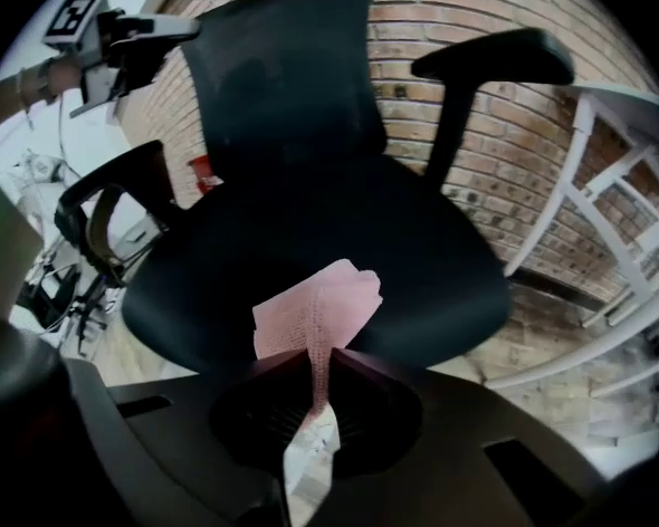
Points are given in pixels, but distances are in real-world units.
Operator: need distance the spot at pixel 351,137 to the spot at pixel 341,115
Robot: 0.060 m
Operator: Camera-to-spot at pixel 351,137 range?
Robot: 0.367 m
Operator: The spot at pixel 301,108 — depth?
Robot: 0.315 m
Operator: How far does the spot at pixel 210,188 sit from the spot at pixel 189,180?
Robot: 0.707 m
